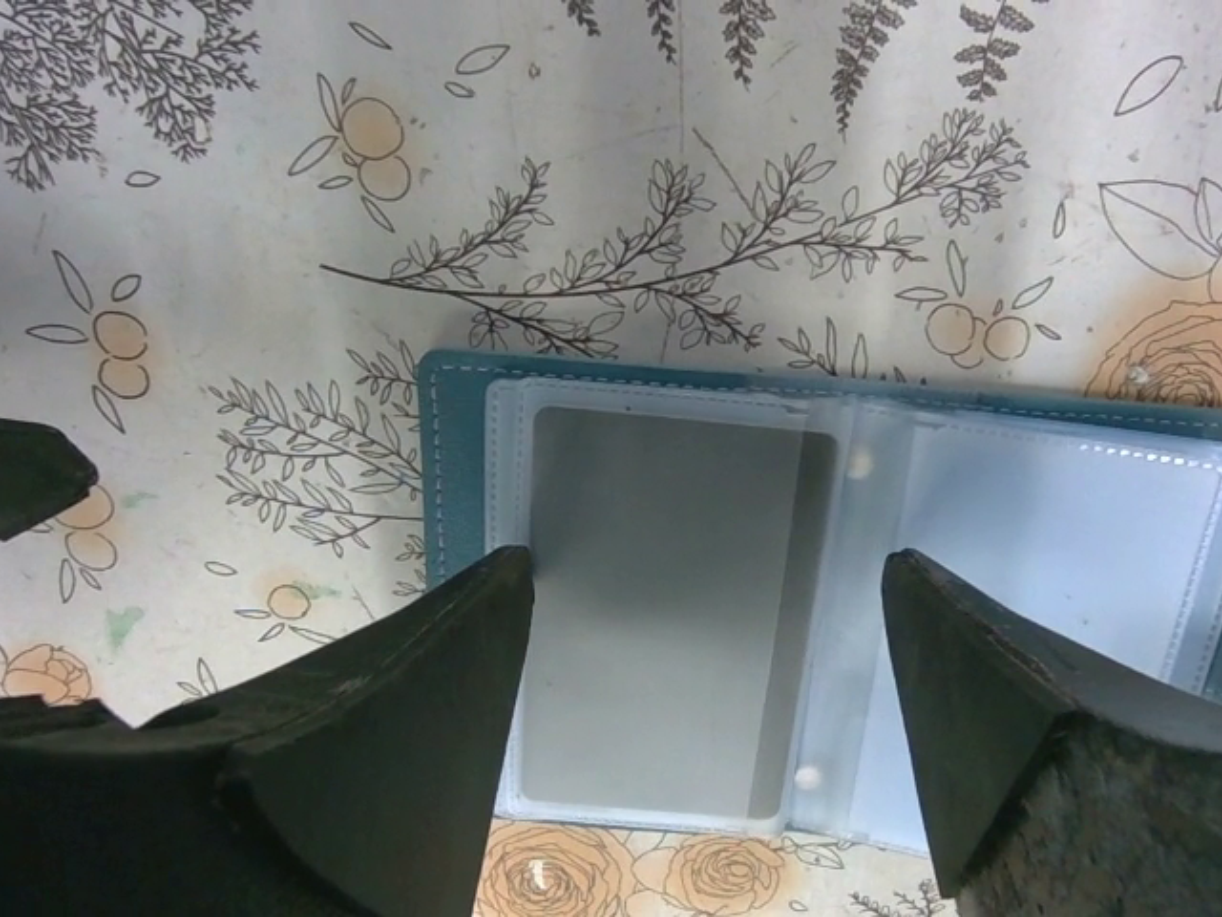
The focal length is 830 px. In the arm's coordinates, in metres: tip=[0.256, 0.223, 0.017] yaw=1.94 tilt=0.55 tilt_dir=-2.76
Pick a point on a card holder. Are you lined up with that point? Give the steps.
Card holder: pixel (711, 507)
Spot straight below the gripper: (706, 554)
Error right in the picture ≈ 0.001 m
Error up in the picture ≈ 0.010 m
Picture right, in the arm's axes = (cos(yaw), sin(yaw)) = (cos(1.94), sin(1.94)) = (-0.361, 0.933)
Picture up, in the arm's axes = (-sin(yaw), cos(yaw)) = (-0.933, -0.361)
Move = error right × picture right + error up × picture up = 0.001 × (-0.361, 0.933) + 0.010 × (-0.933, -0.361) = (-0.010, -0.003) m
Target = tip + move = (0.256, 0.223) + (-0.010, -0.003) = (0.246, 0.220) m
Length of the move = √((-0.010)² + (-0.003)²) = 0.010 m
Lined up (within 0.02 m)? 0.010 < 0.02, so yes
